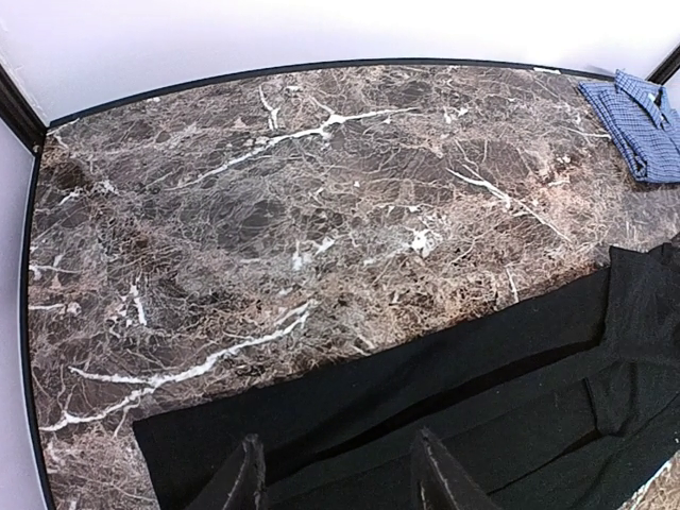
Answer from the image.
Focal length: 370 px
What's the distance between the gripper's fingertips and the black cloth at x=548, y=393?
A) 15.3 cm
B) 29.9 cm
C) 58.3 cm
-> B
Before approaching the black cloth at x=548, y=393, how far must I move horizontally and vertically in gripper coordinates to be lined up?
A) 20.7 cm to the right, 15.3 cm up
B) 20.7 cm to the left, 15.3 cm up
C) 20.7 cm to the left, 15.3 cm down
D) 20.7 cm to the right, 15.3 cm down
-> D
